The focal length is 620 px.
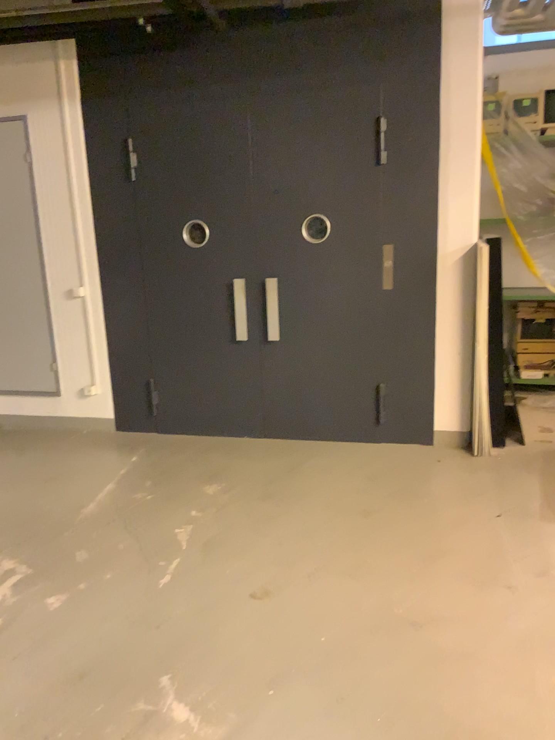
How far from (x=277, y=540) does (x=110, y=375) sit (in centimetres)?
230

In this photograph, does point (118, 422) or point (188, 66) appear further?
point (118, 422)

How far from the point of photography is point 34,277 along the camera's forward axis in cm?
475

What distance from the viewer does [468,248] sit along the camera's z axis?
4055mm

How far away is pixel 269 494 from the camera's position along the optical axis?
12.1 feet

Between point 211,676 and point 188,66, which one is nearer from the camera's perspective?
point 211,676

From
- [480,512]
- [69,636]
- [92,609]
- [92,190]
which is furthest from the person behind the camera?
[92,190]

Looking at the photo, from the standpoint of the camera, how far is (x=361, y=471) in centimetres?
400

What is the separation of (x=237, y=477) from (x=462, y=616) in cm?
184

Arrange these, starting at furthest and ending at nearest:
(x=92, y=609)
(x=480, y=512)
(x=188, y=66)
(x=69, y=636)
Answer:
(x=188, y=66)
(x=480, y=512)
(x=92, y=609)
(x=69, y=636)

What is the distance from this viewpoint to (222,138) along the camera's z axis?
14.0 feet

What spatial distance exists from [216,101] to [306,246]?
1.16 m

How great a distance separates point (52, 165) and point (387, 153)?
8.10 feet

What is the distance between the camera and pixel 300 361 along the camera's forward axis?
4.48 metres

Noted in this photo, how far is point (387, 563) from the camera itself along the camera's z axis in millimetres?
2879

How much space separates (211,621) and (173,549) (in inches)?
25.4

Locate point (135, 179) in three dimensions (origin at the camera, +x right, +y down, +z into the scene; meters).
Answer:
(-1.02, -1.33, 4.49)

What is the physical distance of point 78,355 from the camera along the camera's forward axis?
494 cm

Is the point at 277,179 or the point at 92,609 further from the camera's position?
the point at 277,179

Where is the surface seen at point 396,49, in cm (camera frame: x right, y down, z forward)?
(76, -198, 389)

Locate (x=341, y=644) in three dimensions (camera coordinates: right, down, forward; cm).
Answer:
(24, 107, 232)

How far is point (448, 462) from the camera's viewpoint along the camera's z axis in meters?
4.09

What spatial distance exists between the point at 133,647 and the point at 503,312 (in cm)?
310
